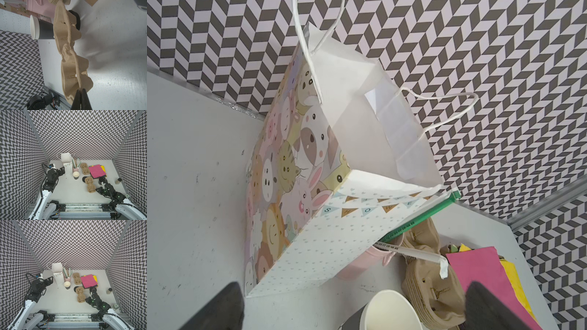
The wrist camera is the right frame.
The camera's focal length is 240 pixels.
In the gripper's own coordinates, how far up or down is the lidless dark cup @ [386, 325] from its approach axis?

down 26.1 cm

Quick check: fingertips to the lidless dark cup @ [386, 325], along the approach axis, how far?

14.1 cm

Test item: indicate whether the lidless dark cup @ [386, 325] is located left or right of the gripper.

right

